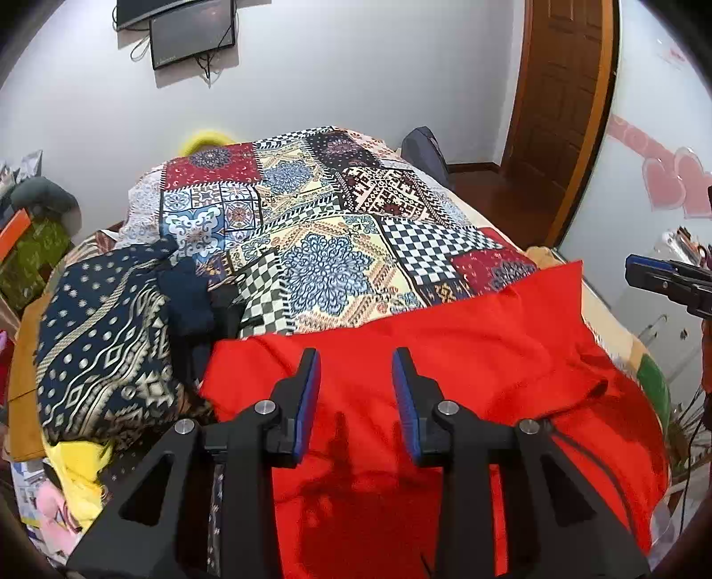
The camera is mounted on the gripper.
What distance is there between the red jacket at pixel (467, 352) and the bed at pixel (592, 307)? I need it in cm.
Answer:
roughly 29.1 centimetres
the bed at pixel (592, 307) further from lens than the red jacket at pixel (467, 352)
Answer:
yep
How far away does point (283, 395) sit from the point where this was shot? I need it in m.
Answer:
0.085 metres, roughly.
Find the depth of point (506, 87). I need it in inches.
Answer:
Looks like 55.9 inches.
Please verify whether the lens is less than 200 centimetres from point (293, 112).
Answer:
yep
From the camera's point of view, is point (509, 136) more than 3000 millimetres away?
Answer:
nope
